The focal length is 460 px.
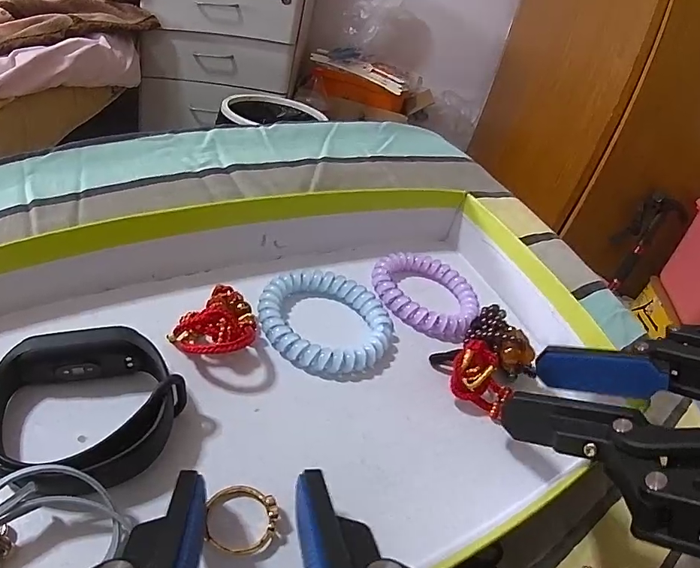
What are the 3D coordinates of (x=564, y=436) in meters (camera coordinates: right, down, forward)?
(0.074, 0.047, 0.137)

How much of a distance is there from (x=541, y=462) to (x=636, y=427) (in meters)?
0.060

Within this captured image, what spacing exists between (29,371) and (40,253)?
4.9cm

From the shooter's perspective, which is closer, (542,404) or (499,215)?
(542,404)

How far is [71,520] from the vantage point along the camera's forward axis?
101 millimetres

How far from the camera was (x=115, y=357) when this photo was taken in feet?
0.438

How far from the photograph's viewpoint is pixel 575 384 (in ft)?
0.580

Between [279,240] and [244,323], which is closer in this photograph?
[244,323]

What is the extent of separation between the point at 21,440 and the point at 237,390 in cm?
7.7

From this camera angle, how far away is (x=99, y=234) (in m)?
0.159

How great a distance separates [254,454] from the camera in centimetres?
13.7

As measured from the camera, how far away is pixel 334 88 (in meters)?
1.274

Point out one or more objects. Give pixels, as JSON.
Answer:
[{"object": "red knotted cord charm", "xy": [475, 377]}, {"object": "gold ring", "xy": [242, 524]}, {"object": "blue coil hair tie", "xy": [324, 325]}, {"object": "black fitness band", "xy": [80, 396]}]

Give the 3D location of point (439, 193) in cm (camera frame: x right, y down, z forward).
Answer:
(5.0, -5.0, 24.7)

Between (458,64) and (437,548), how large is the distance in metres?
1.584

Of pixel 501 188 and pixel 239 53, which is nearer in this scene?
pixel 501 188

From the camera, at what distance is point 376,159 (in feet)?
1.080

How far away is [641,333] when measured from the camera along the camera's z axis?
10.83 inches
